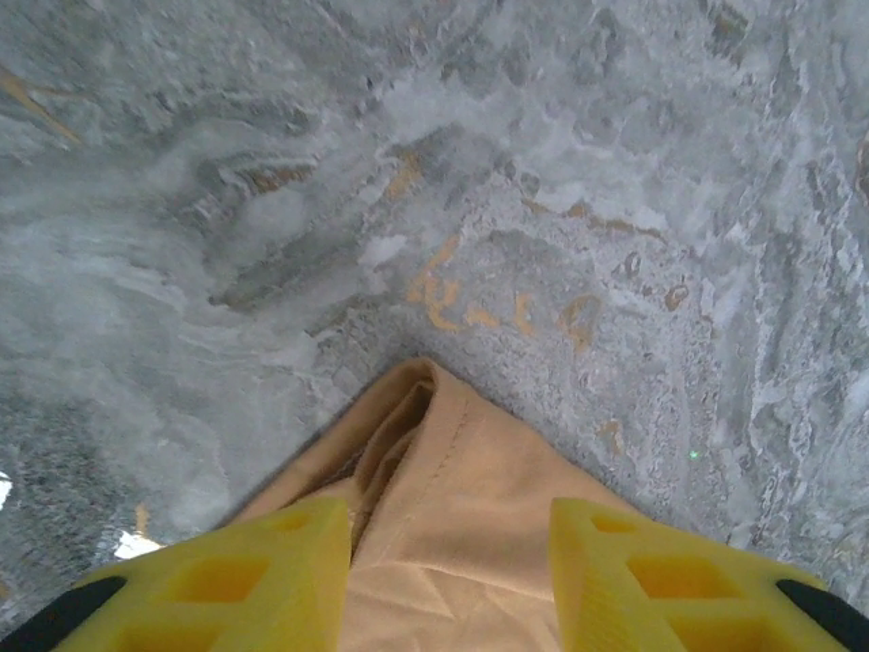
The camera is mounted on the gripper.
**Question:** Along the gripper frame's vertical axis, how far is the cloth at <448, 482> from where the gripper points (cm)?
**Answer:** 2.5 cm down

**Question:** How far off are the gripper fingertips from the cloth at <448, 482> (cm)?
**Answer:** roughly 4.7 cm

